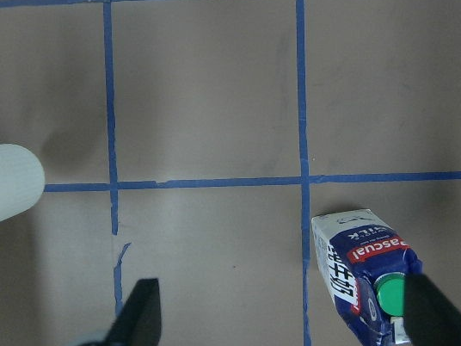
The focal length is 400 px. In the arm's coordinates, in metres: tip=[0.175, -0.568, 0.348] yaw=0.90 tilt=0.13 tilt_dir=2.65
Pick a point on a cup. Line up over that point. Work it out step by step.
Cup: at (8, 172)
Going straight down, the gripper lands at: (266, 191)
Offset right in the image ≈ -0.264 m
Offset up in the image ≈ 0.034 m
Image right, in the arm's axes = (cos(yaw), sin(yaw)) = (cos(0.90), sin(0.90)) = (0.622, 0.783)
Image up, in the arm's axes = (-sin(yaw), cos(yaw)) = (-0.783, 0.622)
Move = offset right × image right + offset up × image up = -0.264 × (0.622, 0.783) + 0.034 × (-0.783, 0.622) = (-0.191, -0.186) m
New position = tip + move = (0.175, -0.568) + (-0.191, -0.186) = (-0.016, -0.754) m
Distance to move = √((-0.191)² + (-0.186)²) = 0.267 m
Already lined up (within 0.02 m)? 0.267 ≥ 0.02, so no
